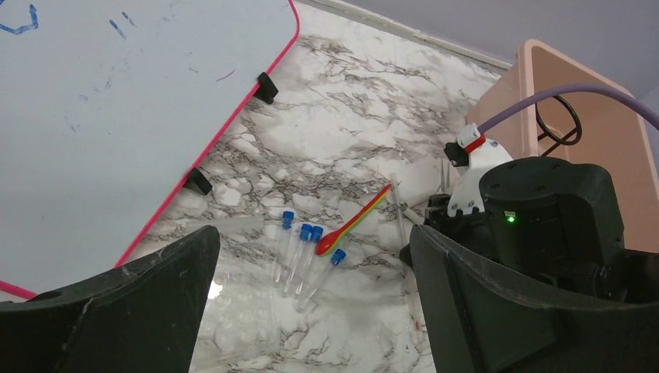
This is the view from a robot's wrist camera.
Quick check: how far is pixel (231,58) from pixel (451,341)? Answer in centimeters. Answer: Approximately 36.4 cm.
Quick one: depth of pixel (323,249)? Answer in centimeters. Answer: Approximately 38.8 cm.
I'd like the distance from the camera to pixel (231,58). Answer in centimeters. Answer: Approximately 37.3 cm.
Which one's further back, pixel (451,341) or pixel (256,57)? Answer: Pixel (256,57).
